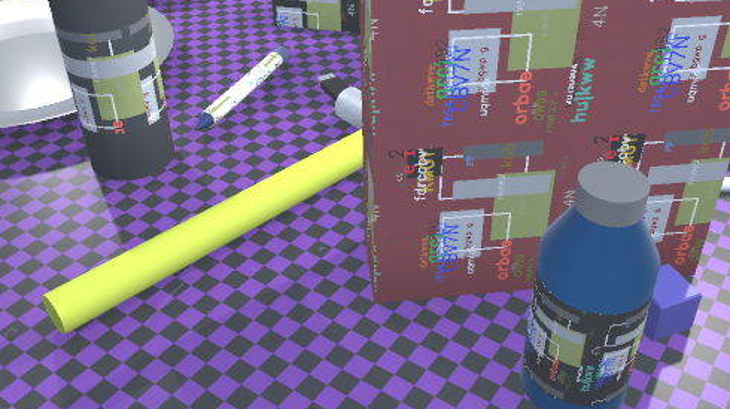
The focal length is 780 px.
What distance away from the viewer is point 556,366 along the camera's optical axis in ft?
1.224

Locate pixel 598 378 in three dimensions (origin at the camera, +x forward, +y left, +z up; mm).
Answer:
(369, -110, -82)

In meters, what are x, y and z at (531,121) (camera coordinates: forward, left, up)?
(0.389, -0.084, 0.042)

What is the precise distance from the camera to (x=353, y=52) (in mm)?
708

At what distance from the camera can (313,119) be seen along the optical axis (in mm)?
618

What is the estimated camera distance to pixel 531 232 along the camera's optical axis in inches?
17.18

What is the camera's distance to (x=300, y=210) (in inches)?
20.79

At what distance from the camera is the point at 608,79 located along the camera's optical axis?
37.9 centimetres

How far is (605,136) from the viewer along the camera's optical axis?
0.400 m

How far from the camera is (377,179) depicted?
0.402 m
